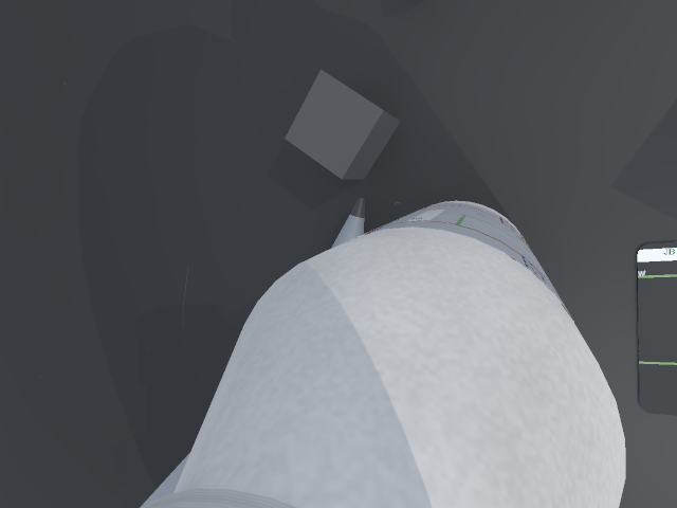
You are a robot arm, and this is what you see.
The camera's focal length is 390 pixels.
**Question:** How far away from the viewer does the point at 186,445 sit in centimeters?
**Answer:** About 20.0 centimeters from the camera.

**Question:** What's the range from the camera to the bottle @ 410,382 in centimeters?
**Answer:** I'd say 2.9 centimeters.

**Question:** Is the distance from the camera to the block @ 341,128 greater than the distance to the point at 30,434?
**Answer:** no

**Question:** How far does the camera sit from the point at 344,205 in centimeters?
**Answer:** Roughly 14.7 centimeters from the viewpoint.

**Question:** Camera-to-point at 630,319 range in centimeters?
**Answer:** Around 12.0 centimeters.

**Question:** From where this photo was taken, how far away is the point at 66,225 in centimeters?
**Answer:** Looks like 20.4 centimeters.

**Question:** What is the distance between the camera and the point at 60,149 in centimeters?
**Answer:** Maybe 19.5 centimeters.

